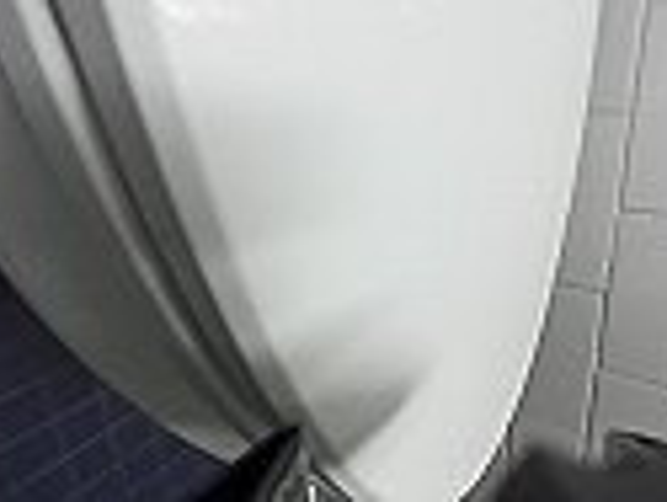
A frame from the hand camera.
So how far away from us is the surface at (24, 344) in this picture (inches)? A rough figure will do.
21 inches
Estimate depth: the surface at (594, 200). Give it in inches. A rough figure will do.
17 inches
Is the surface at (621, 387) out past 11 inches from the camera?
yes
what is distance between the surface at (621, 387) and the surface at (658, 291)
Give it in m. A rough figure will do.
0.11 metres
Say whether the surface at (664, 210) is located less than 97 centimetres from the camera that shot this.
yes
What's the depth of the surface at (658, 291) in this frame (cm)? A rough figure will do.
41 centimetres
